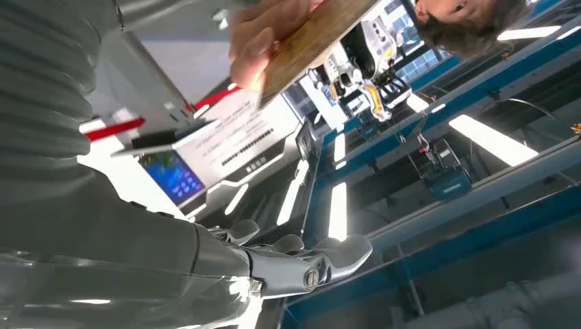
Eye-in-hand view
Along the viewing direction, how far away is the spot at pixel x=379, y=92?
Around 1.96 meters.
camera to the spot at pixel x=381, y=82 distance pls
Around 1.95 meters.
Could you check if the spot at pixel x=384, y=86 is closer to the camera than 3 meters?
Yes.
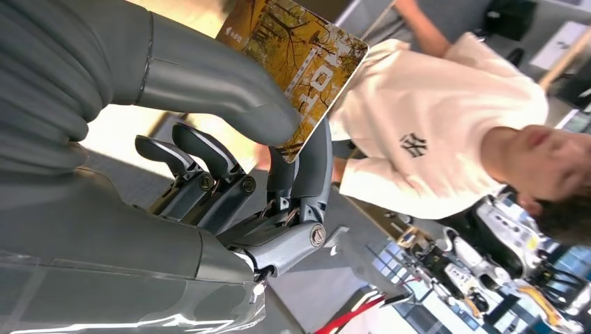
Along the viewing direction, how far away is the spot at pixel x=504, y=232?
Around 1.54 meters.
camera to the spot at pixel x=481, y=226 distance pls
Around 1.59 meters.
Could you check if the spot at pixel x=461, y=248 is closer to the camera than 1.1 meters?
No.
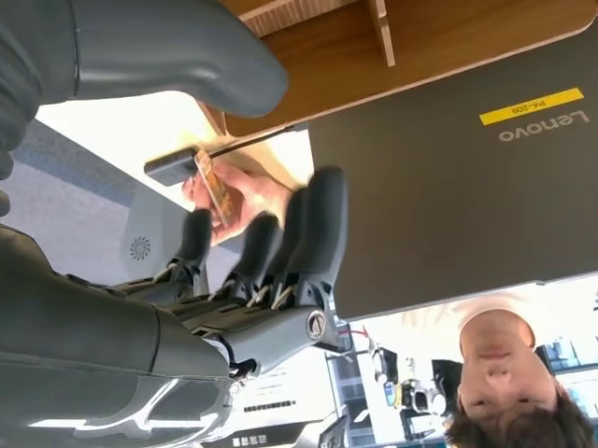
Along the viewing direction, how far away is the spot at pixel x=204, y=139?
Around 0.45 meters.
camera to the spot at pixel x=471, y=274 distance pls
Around 0.26 meters.
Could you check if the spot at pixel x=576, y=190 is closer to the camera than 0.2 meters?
No.
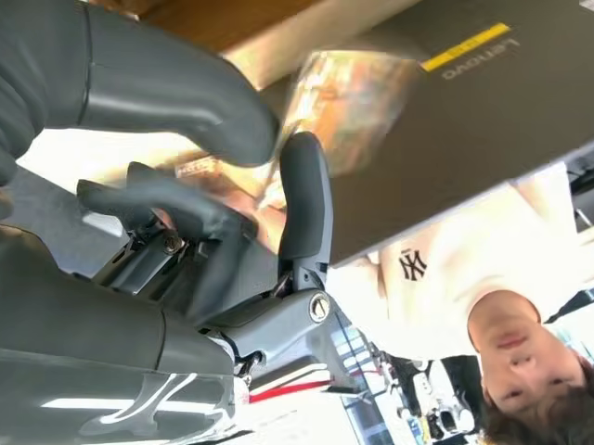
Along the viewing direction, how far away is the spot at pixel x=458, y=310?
Around 0.76 meters.
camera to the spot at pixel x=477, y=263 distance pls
Around 0.76 meters.
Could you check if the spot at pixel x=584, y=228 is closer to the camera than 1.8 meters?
No.
